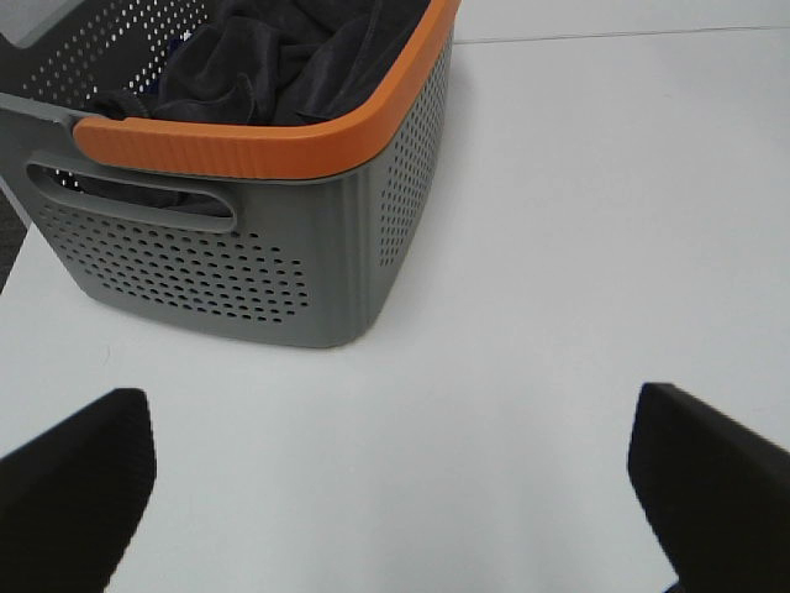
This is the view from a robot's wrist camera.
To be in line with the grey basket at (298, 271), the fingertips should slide 5cm to the left.
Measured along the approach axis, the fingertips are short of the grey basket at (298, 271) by 23cm.
